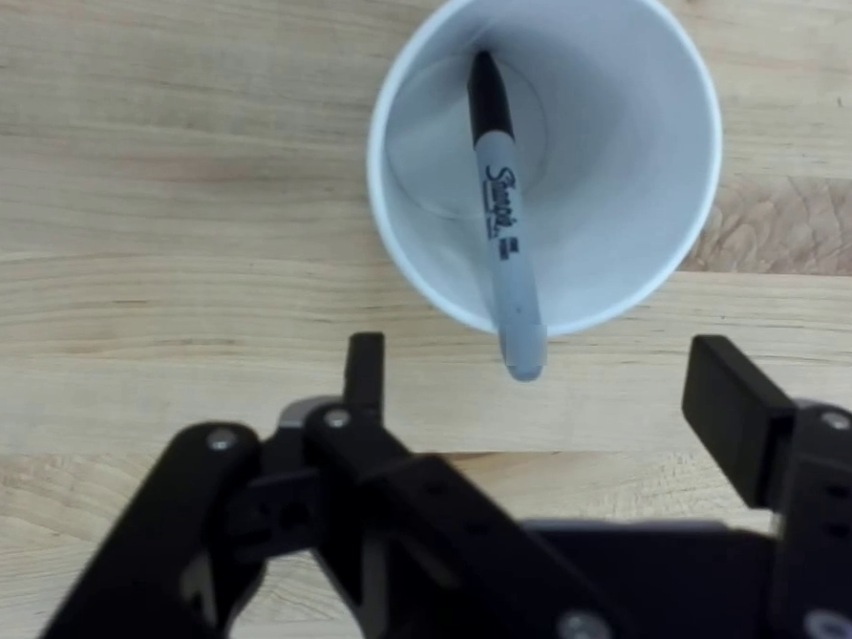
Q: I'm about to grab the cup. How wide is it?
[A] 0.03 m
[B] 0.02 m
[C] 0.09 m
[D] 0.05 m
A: [C] 0.09 m
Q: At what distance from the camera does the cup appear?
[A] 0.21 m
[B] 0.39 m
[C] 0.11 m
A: [A] 0.21 m
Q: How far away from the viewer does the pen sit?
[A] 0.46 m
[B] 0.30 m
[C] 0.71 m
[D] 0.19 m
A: [D] 0.19 m
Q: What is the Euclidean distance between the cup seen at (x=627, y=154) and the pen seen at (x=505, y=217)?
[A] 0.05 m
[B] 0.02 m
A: [A] 0.05 m
